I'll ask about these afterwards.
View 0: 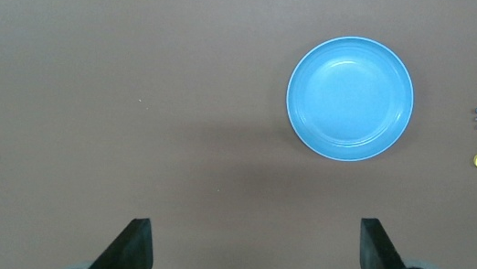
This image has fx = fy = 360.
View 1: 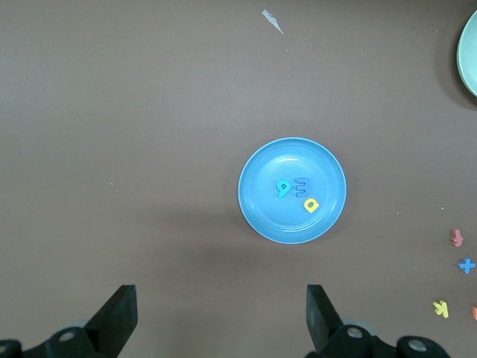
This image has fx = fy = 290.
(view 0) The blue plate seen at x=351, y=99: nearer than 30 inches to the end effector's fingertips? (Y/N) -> Y
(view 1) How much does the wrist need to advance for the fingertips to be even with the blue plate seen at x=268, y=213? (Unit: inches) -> 14.9 inches
